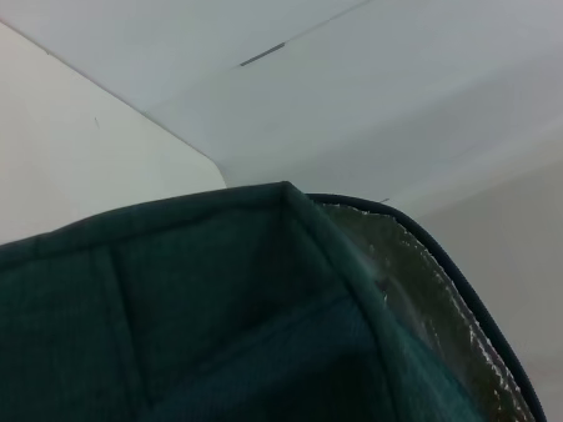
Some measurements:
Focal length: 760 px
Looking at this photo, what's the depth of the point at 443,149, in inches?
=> roughly 43.3 in
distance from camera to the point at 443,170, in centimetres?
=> roughly 122.2 cm
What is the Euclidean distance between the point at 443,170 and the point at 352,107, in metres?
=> roughly 0.428 m
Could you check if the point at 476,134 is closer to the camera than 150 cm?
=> yes
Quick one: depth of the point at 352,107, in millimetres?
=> roughly 836 mm
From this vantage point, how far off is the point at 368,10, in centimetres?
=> roughly 63.6 cm
